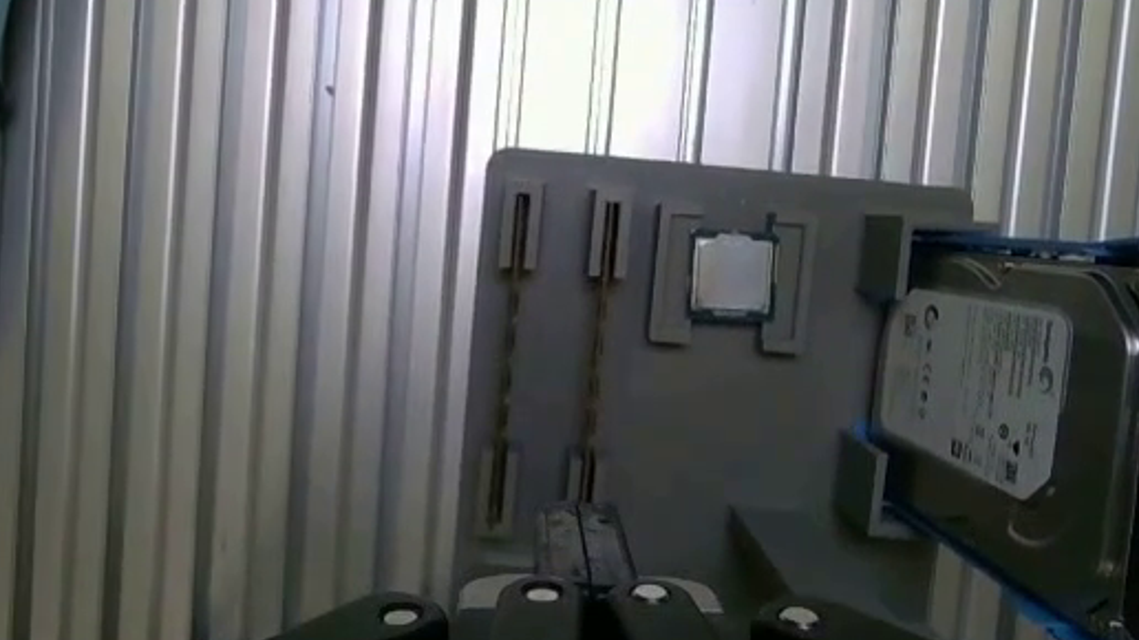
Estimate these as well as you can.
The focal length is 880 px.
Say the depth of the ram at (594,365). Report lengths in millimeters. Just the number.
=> 365
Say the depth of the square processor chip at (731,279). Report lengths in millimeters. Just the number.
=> 356
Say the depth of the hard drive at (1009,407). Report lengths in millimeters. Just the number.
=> 272
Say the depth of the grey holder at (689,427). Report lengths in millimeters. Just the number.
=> 370
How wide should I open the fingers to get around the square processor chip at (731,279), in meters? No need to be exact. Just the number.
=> 0.03
